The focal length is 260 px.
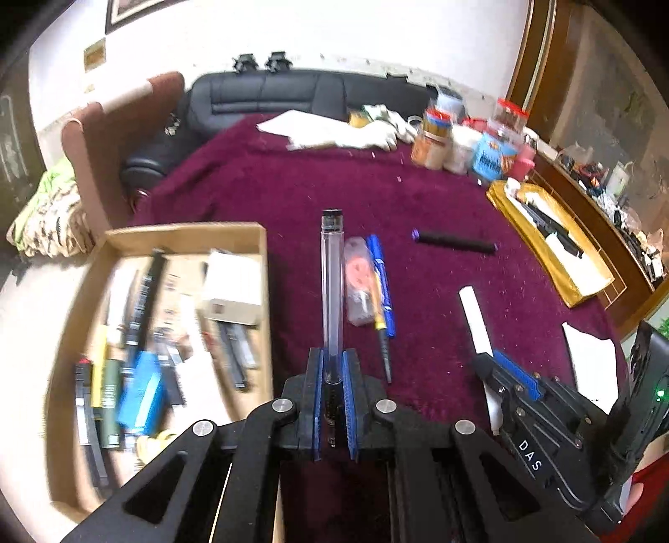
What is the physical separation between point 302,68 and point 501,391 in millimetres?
1818

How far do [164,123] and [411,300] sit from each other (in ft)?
5.599

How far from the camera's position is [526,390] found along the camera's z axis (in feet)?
0.414

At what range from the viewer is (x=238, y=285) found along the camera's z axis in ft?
0.672

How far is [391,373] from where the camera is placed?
0.214 m

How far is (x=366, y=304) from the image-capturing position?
0.246 metres

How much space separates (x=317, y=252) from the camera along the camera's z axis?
0.983 ft

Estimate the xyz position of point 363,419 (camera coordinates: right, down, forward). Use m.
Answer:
(0.010, 0.040, 0.071)

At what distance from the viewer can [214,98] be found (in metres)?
1.120

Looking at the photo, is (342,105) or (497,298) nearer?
(497,298)

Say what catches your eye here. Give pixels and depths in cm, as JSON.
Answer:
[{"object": "black cap", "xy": [332, 221], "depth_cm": 9.0}, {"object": "white box", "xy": [234, 288], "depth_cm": 20.0}, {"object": "cardboard box", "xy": [184, 236], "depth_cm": 24.3}]

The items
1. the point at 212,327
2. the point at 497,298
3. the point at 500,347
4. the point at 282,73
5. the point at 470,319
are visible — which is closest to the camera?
the point at 470,319

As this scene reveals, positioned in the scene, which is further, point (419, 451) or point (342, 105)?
point (342, 105)

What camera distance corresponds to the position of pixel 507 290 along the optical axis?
0.306m

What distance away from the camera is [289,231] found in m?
0.315

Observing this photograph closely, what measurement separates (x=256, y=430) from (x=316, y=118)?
0.752 metres

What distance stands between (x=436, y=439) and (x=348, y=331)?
177 mm

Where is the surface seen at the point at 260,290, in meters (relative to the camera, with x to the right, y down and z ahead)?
(-0.059, 0.002, 0.211)
